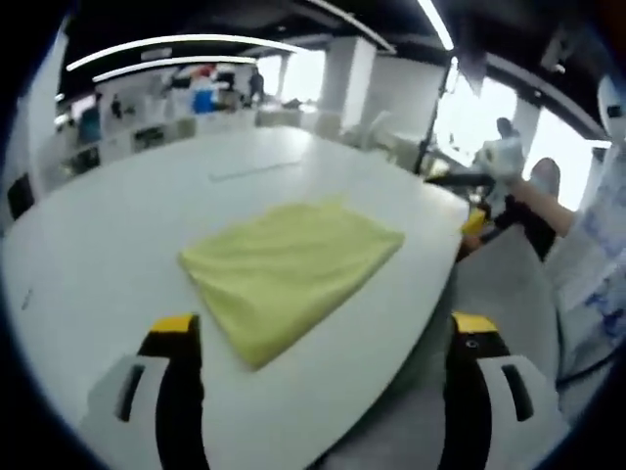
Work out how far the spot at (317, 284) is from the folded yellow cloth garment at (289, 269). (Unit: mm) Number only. 49
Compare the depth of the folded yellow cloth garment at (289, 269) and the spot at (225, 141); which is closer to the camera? folded yellow cloth garment at (289, 269)
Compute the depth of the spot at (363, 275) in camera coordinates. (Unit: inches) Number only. 12.5
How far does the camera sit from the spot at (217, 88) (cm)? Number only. 360.7
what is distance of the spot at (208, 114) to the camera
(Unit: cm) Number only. 183.2
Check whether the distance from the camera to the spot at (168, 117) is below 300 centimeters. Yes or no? yes
